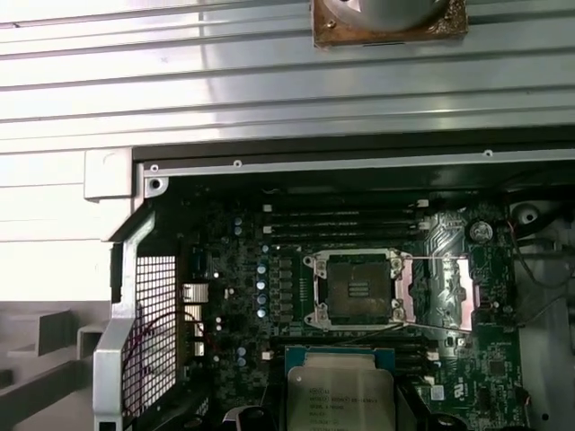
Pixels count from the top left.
Are the camera and the cpu at (340, 395) separated by more than 6 cm?
[1] Yes [2] No
1
How far is the cpu at (340, 395) away from the surface at (51, 72)?
[1] 45.9 cm [2] 80.7 cm [3] 26.1 cm
1
Range to the plate at (444, 287)?
[1] 49.7 cm [2] 32.1 cm [3] 20.8 cm [4] 13.4 cm
2
How far off is the surface at (67, 38) from the plate at (444, 287)?
[1] 73.7 cm [2] 48.7 cm [3] 168.8 cm [4] 111.6 cm
2
Could you estimate how far the surface at (51, 72) is from the camera?
[1] 40.2 cm [2] 19.5 cm [3] 83.0 cm
1
Less than 70 cm from the camera: is that where the surface at (67, 38) is?
[1] Yes [2] No
1
